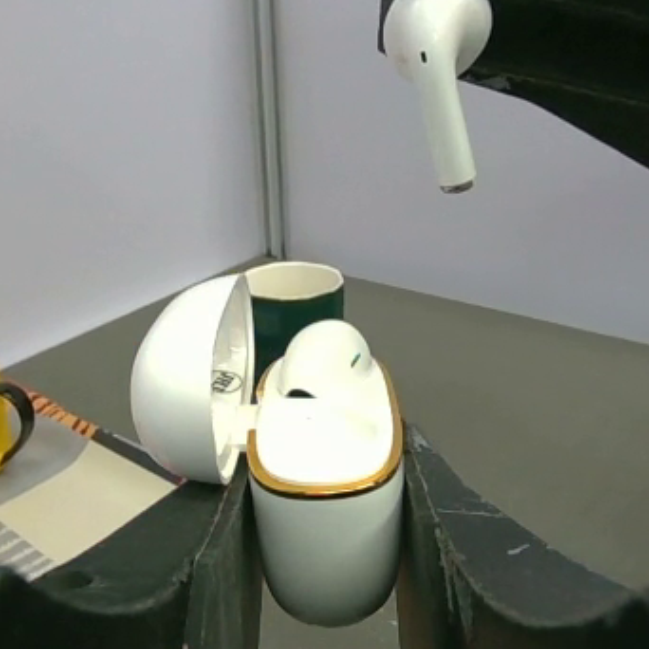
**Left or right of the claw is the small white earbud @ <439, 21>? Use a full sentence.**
To reach the small white earbud @ <439, 21>, the hand has to go right.

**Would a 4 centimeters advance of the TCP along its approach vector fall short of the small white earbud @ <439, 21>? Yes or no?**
no

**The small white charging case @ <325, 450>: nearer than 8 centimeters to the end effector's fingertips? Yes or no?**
yes

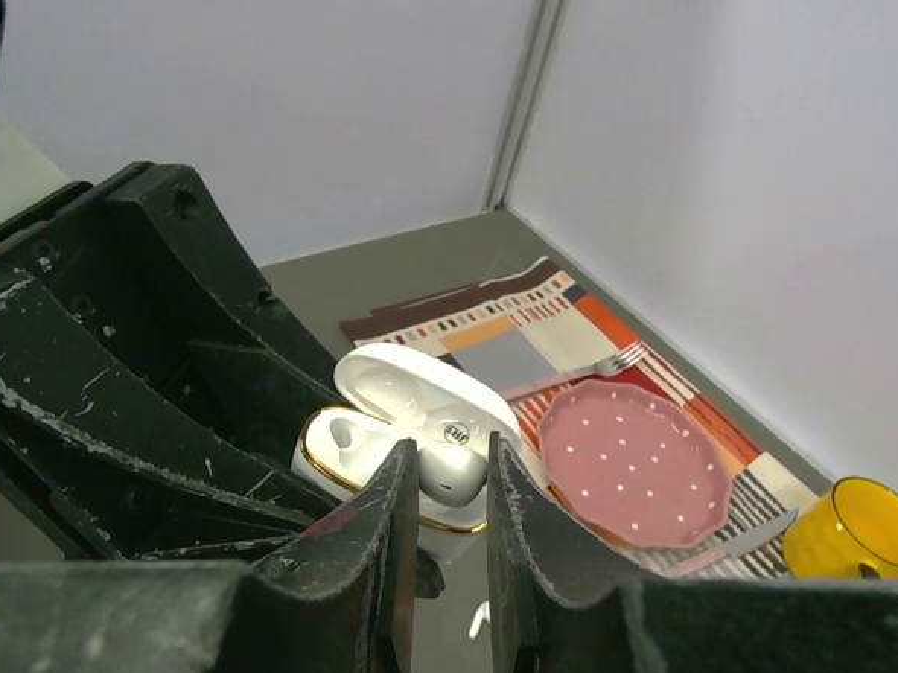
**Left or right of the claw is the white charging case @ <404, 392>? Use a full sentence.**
To reach the white charging case @ <404, 392>, the hand has to go left.

